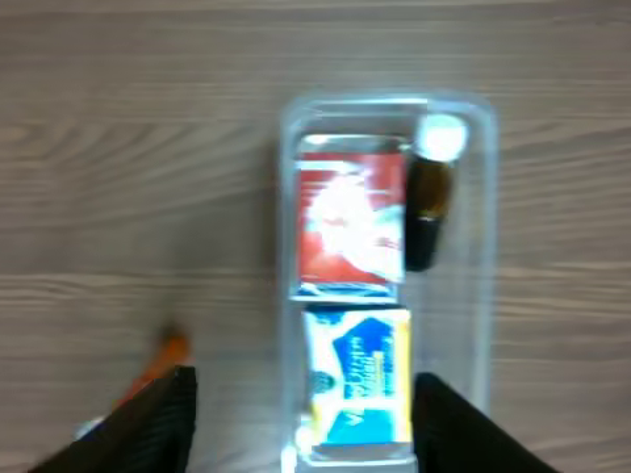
How far does the camera sit from the container at <479, 263>? Answer: 374 millimetres from the camera.
Give me the depth of the spot at pixel <289, 397>. Answer: It's 377 millimetres away.
i need the depth for the spot at pixel <250, 409> Answer: About 376 millimetres.
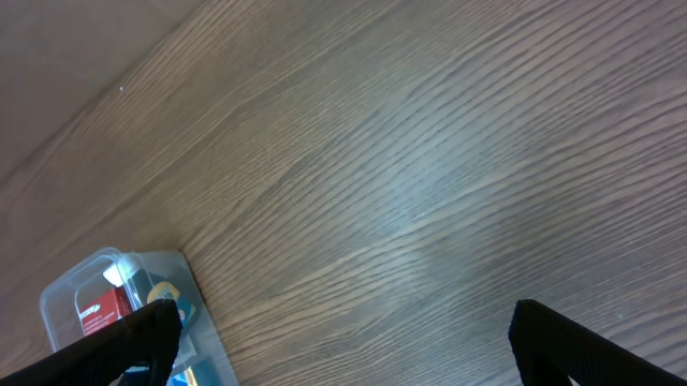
How far does the camera sit from the container at <64, 295>? Answer: 387 millimetres from the camera.
Give me the depth of the spot at pixel <319, 151>. Answer: It's 395 millimetres away.
i need the depth for the spot at pixel <514, 301> Answer: About 327 millimetres.
